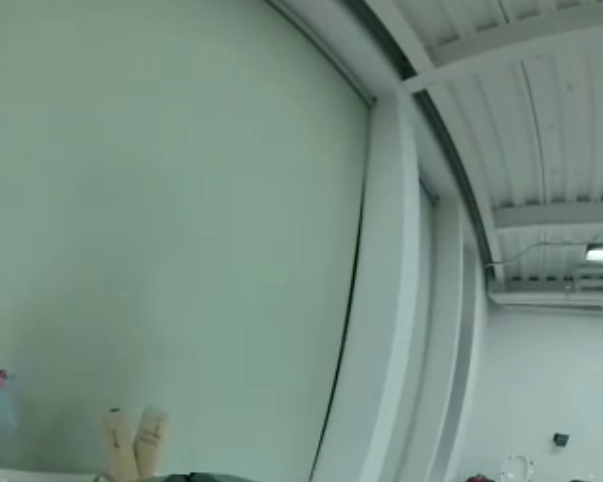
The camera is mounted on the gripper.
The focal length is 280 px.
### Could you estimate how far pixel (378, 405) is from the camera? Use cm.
about 98.4 cm

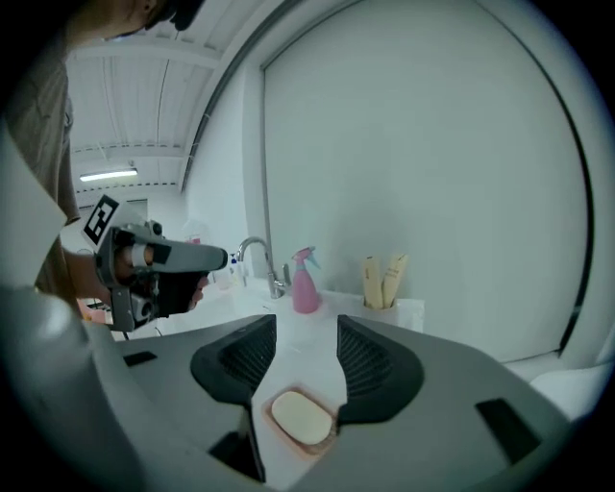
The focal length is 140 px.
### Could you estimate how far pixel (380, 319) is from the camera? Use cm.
about 28.7 cm

